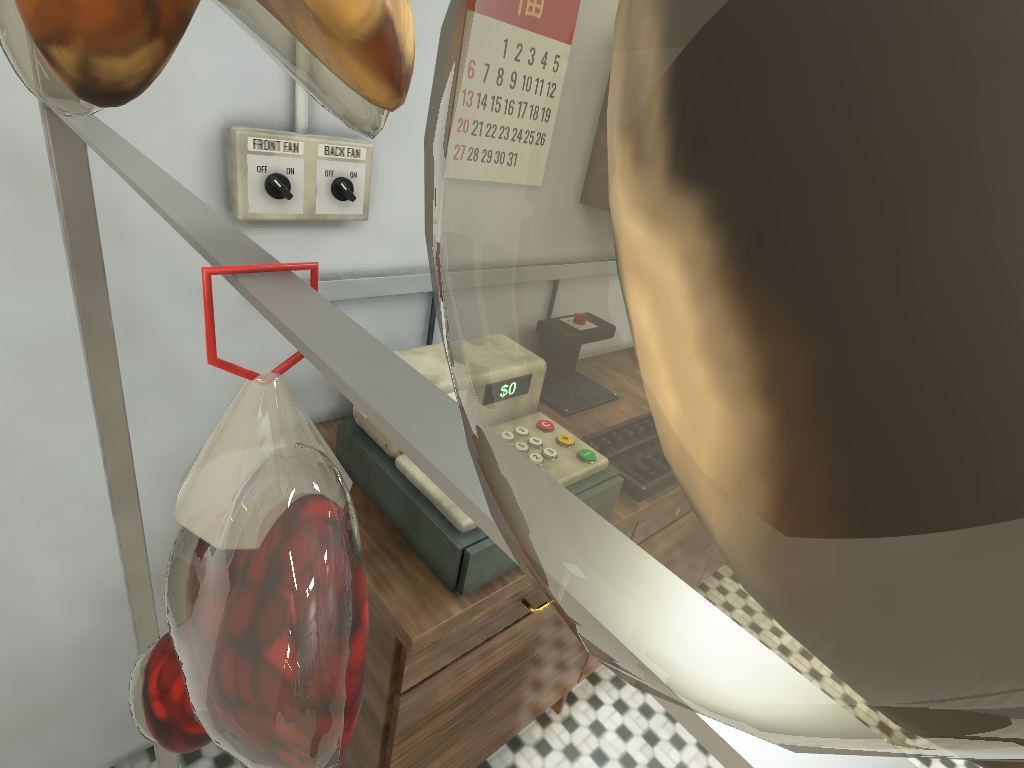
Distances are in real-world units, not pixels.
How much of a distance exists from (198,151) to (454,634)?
35.30 inches

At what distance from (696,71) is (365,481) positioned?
1.117 m

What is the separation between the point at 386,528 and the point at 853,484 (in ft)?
3.510

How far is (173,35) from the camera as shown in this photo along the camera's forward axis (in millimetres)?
162

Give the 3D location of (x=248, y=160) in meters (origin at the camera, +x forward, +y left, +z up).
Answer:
(0.897, 0.420, 0.356)

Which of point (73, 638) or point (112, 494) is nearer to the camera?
point (112, 494)

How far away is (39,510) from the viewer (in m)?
0.977

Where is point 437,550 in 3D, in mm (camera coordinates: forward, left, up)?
(932, 123, -276)

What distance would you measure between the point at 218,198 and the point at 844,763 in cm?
107.8

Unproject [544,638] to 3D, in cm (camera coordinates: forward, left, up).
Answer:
(125.7, -7.3, -56.8)

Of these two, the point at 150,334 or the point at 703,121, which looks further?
the point at 150,334

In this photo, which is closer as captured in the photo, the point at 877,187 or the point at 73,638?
the point at 877,187

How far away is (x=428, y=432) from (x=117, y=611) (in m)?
1.393

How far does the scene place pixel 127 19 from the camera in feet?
0.487

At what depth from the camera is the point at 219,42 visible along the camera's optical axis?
0.844 meters

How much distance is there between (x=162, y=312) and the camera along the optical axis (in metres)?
0.963

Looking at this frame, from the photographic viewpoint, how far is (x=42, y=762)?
121.5cm

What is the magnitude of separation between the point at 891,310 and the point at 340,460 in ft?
3.943

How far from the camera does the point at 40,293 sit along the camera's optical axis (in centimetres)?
83.9

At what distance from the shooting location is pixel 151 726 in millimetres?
293

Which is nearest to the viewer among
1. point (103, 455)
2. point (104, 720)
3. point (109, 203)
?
point (103, 455)

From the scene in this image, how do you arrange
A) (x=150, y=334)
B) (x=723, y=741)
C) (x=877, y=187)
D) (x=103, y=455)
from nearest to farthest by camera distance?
1. (x=877, y=187)
2. (x=723, y=741)
3. (x=103, y=455)
4. (x=150, y=334)

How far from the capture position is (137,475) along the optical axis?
106.4cm
